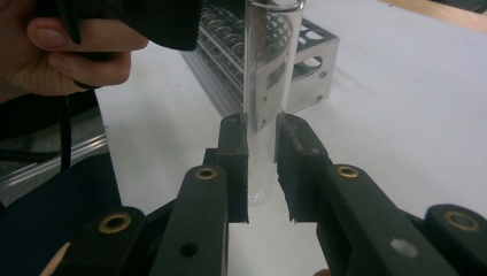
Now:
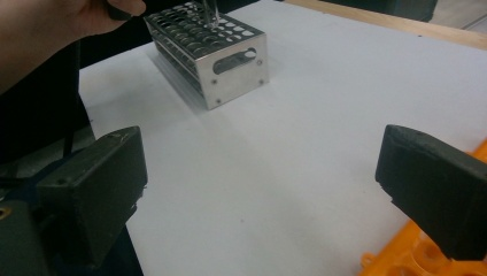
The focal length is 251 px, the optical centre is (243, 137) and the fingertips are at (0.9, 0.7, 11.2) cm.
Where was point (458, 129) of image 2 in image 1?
out of view
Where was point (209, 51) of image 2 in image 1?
[265, 59]
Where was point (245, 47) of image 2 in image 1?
[309, 56]
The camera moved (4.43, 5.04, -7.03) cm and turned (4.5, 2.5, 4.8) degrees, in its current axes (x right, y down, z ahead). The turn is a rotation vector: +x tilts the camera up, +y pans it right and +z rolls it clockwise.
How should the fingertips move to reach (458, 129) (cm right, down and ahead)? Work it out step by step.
Match in image 1: out of view, so can't triangulate
Depth by eye ≈ 25.4 cm
Right of the camera ≈ 22.1 cm
Down from the camera ≈ -0.9 cm
From the fingertips = (right, down, depth) − fingertips = (22.1, -0.9, 25.4) − (0.9, 0.7, 11.2) = (21.2, -1.6, 14.2) cm
Would closing now pinch that exact spot? no
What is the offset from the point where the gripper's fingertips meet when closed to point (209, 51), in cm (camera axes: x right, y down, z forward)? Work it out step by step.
Match in image 1: (265, 59)
Lens distortion: small
Without the rotation = (265, 59) rotated by (-4.5, -2.5, -4.8) degrees = (248, 79)
Disparity in x = 248 − 209 = 39 px
Pixels from centre = 248 − 243 = 5 px
Depth = (focal length × move right − pixels from centre × move ahead) ÷ disparity = (251 × 4.43 − 5 × (-7.03)) ÷ 39 = (1111.93 − (-35.15)) ÷ 39 = 1147.08 ÷ 39 = 29.4 cm
Right of the camera = (x − centre x) × depth ÷ focal length = (209 − 243) × 29.4 ÷ 251 = -4.0 cm
Down from the camera = (y − centre y) × depth ÷ focal length = (51 − 137) × 29.4 ÷ 251 = -10.1 cm
From the fingertips = (right, down, depth) − fingertips = (-4.0, -10.1, 29.4) − (0.9, 0.7, 11.2) = (-4.9, -10.8, 18.2) cm
Would closing now pinch that exact spot? no
